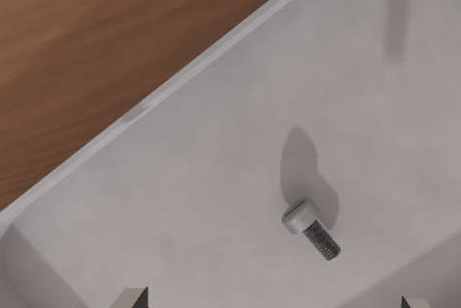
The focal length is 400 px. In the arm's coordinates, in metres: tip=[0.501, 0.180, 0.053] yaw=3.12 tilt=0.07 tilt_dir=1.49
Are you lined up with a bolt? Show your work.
Bolt: at (307, 224)
Going straight down, the gripper lands at: (276, 252)
Gap right in the image ≈ 0.015 m
Gap up in the image ≈ 0.025 m
Image right, in the arm's axes = (cos(yaw), sin(yaw)) = (cos(3.12), sin(3.12)) = (-1.000, 0.022)
Image up, in the arm's axes = (-sin(yaw), cos(yaw)) = (-0.022, -1.000)
Move = gap right * image right + gap up * image up = 0.015 * (-1.000, 0.022) + 0.025 * (-0.022, -1.000) = (-0.016, -0.025) m
New position = tip + move = (0.501, 0.180) + (-0.016, -0.025) = (0.485, 0.155) m
Distance to move = sqrt((-0.016)^2 + (-0.025)^2) = 0.030 m
Lined up (within 0.02 m)? 0.030 >= 0.02, so no
